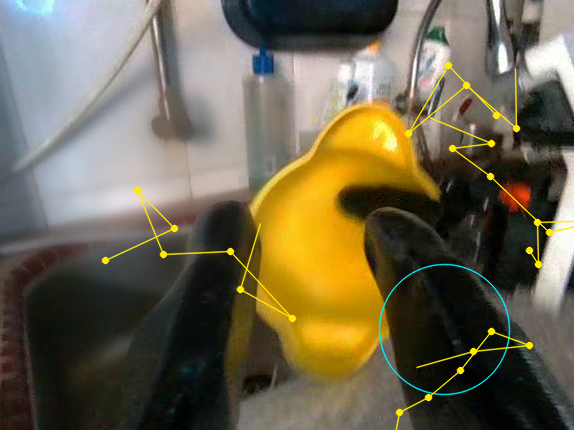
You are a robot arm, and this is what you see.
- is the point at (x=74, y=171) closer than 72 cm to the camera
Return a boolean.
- true
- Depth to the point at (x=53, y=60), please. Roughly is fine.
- 45 cm
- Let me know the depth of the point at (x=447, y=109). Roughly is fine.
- 79 cm
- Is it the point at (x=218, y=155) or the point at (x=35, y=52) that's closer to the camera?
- the point at (x=35, y=52)
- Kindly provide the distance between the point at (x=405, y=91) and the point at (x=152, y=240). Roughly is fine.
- 56 cm
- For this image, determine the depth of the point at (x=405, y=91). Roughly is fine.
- 77 cm
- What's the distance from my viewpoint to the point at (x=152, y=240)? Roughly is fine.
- 48 cm
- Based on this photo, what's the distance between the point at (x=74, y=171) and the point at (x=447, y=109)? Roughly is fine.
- 68 cm
